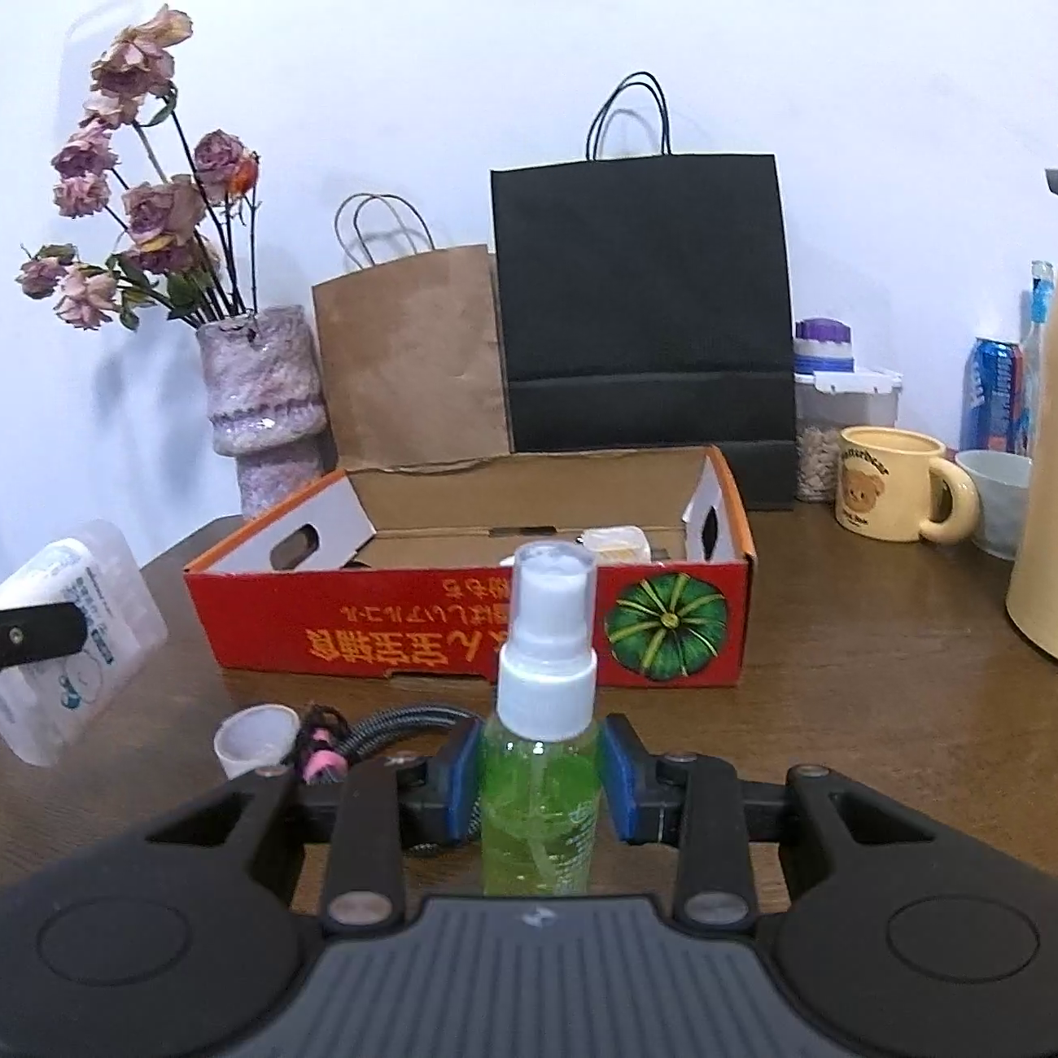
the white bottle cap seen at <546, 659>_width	17 mm
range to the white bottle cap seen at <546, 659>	119 mm
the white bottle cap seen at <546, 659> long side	41 mm
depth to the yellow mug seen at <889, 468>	409 mm
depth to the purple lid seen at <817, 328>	459 mm
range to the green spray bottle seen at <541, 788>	122 mm
